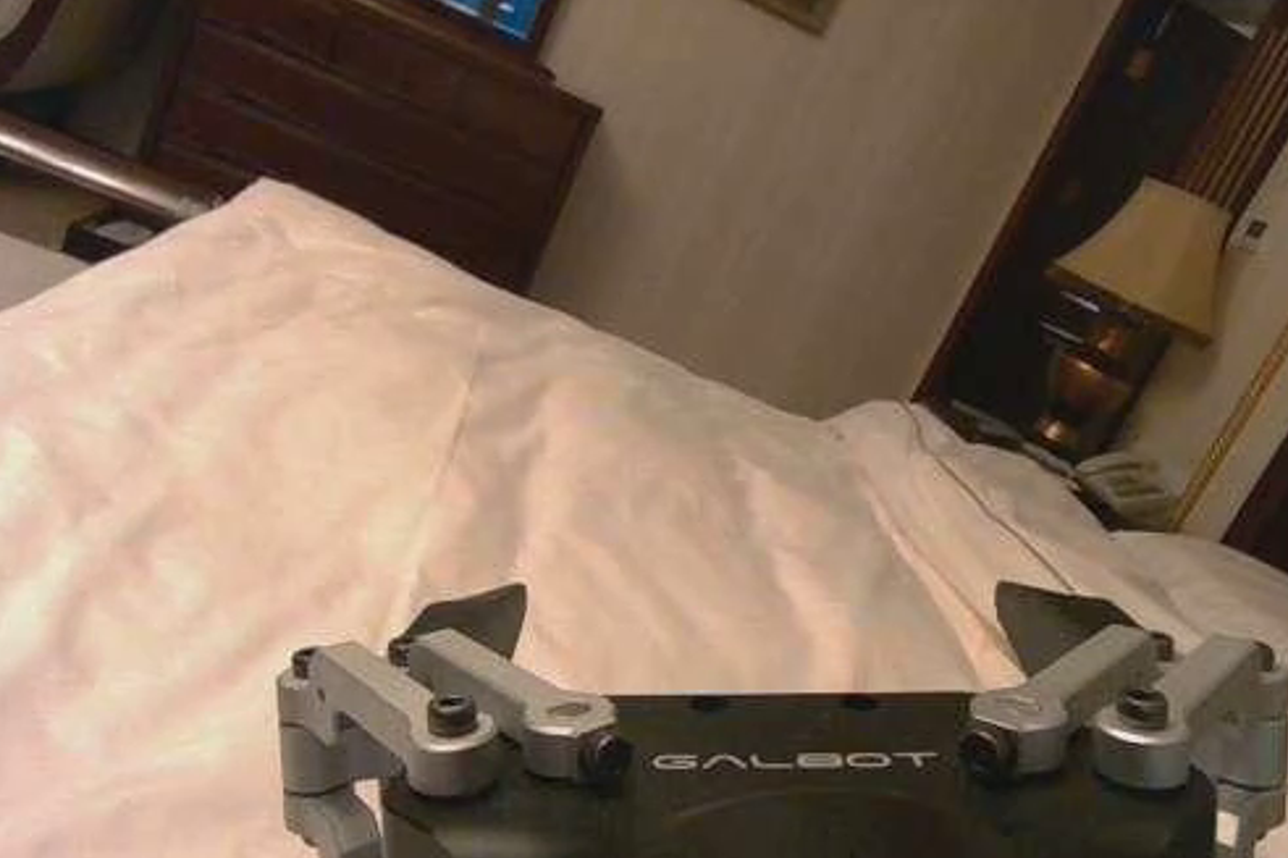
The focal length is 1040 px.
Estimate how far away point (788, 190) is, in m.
3.61
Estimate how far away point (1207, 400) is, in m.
2.49
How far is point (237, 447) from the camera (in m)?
0.84
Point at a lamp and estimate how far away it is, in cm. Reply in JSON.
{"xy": [1150, 263], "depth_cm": 239.8}
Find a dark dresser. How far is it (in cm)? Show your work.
Pixel: (302, 80)
Edge pixels: (172, 47), (566, 190)
Size in pixels = sqrt((566 - 172)**2 + (190 - 47)**2) = 419 px
Physical size ~ 110.3 cm
Depth = focal length * physical size / size in pixels = 1040 * 110.3 / 419 = 273.8 cm
